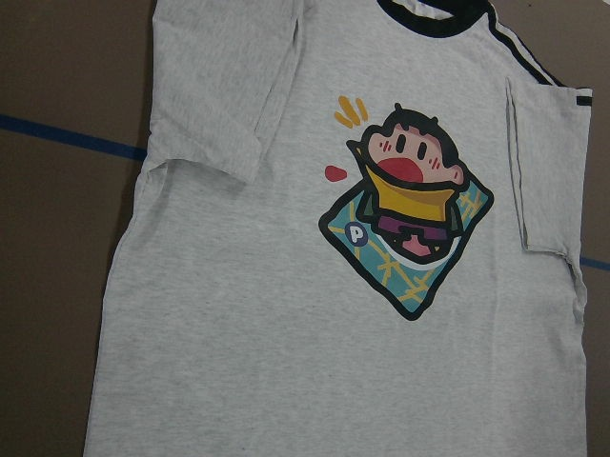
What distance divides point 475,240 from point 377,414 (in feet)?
0.688

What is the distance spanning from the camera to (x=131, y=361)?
0.316m

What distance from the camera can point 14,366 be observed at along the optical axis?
288 mm

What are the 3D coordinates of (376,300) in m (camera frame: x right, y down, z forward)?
(0.065, 0.064, 0.412)

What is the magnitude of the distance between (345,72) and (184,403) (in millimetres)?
327

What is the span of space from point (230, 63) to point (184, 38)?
4.1 centimetres

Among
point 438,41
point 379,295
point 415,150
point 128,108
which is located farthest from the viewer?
point 438,41

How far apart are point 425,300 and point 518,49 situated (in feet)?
1.134

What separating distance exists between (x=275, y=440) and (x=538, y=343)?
0.320 meters

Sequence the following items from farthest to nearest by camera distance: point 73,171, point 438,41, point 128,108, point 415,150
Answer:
point 438,41
point 415,150
point 128,108
point 73,171

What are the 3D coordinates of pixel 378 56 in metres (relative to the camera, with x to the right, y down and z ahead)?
(0.075, -0.178, 0.452)

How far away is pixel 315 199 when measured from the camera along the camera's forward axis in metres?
0.399

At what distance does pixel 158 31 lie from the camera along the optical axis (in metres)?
0.357

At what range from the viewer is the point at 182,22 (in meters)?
0.367

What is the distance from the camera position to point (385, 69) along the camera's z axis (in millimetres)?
453

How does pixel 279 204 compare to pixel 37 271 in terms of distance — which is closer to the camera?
pixel 37 271

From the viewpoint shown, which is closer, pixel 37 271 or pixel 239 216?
pixel 37 271

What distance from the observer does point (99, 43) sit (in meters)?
0.337

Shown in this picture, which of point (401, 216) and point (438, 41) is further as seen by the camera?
point (438, 41)

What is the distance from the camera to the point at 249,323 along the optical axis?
35.7 centimetres

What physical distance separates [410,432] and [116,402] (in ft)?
0.848

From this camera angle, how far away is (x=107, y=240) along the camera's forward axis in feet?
1.056

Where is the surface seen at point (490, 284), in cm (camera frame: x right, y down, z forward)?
(19.8, 5.7, 47.6)
